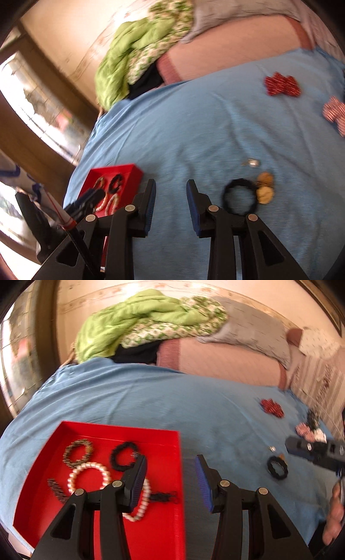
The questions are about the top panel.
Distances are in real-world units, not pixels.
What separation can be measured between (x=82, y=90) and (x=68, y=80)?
0.642 feet

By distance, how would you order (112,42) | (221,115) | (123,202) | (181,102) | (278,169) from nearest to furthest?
(278,169), (123,202), (221,115), (181,102), (112,42)

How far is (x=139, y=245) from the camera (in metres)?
0.18

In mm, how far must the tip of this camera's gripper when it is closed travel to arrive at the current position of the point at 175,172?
120

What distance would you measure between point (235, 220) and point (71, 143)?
1.24 meters

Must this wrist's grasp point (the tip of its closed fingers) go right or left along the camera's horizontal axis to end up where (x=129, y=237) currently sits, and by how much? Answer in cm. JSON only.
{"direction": "left", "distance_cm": 2.2}

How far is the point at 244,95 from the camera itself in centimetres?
26.8

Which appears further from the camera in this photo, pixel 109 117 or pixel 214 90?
pixel 109 117

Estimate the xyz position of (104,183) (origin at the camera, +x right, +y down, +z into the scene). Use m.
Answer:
(-0.195, 0.104, 0.351)

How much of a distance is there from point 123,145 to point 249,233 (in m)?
0.43

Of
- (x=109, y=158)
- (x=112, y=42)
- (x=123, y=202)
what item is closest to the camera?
(x=123, y=202)

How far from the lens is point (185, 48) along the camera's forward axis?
17.60 inches

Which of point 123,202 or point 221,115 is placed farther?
point 221,115

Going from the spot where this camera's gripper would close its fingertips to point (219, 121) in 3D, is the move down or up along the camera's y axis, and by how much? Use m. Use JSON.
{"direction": "up", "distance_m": 0.094}

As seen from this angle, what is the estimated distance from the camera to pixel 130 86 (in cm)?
68.7

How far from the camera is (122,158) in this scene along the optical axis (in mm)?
390

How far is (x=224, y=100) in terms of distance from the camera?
0.987 feet

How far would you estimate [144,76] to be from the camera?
618 mm

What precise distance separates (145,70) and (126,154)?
1.529ft

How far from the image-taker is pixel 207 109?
31.5cm

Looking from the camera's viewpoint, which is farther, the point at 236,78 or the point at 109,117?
the point at 109,117

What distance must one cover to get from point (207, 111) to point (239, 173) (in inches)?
7.36

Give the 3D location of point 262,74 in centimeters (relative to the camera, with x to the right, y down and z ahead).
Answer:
(27.4, -22.0, 27.4)

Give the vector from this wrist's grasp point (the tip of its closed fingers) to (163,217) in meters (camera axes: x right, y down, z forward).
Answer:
(-0.013, 0.077, 0.069)

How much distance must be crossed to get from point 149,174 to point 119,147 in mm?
220

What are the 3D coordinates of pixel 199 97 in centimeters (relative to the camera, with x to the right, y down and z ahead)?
(8.9, -15.5, 37.2)

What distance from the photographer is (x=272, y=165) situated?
14.9cm
